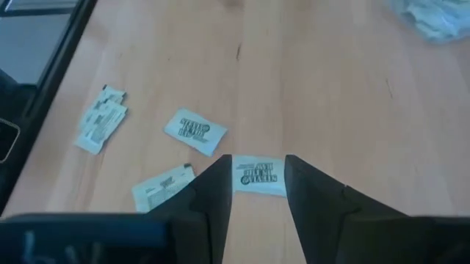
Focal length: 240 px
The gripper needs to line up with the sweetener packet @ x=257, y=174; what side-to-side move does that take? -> 0.013 m right
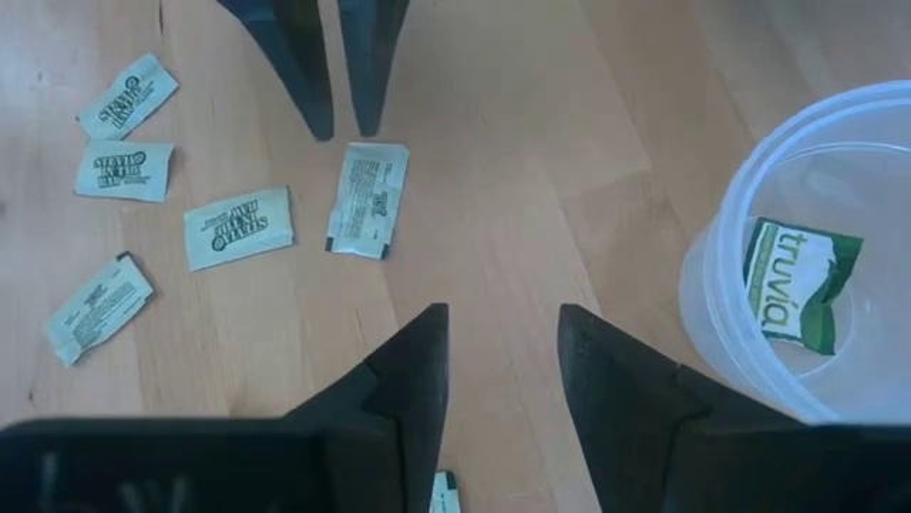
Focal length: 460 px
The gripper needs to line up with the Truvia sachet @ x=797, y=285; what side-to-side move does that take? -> 0.136 m right
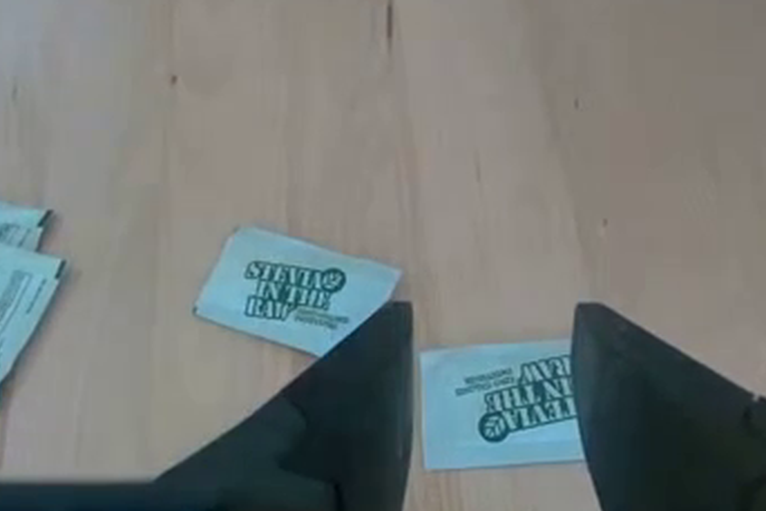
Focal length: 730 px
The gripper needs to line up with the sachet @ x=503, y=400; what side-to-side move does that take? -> 0.012 m right
